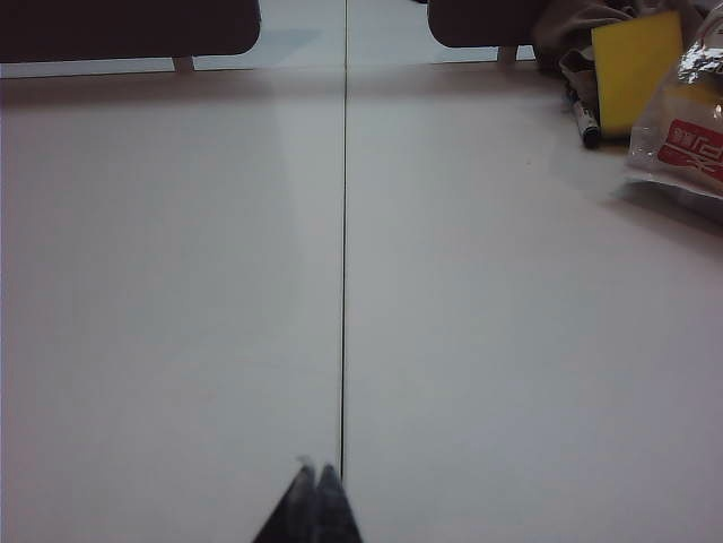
Operator: If the marker located at <586, 123> were shoved to the right across the picture, would it head toward the edge or the middle?
Robot: The edge.
Operator: For someone facing the lens head-on, which arm, right or left, would have to reach across their body to touch the marker located at <586, 123>?
Robot: Right.
